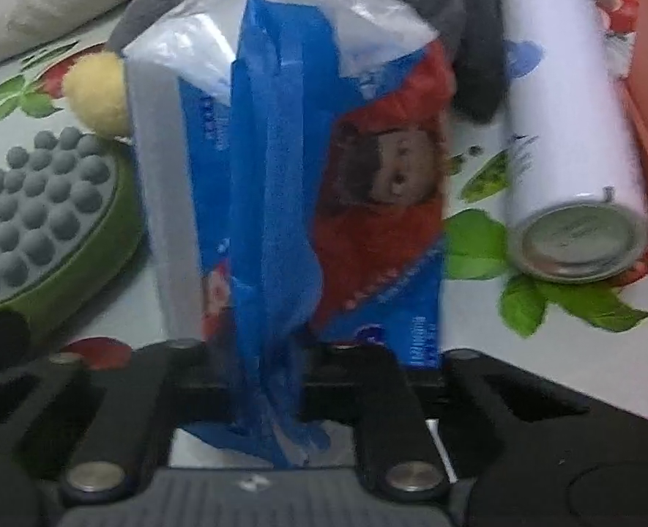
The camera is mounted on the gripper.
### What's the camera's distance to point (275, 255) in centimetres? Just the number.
12.3

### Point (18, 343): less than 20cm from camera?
yes

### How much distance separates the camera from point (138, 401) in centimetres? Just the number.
8.2

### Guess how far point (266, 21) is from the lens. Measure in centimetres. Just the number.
11.2

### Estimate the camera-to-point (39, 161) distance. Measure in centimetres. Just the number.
24.2

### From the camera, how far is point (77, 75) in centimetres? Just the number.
23.5

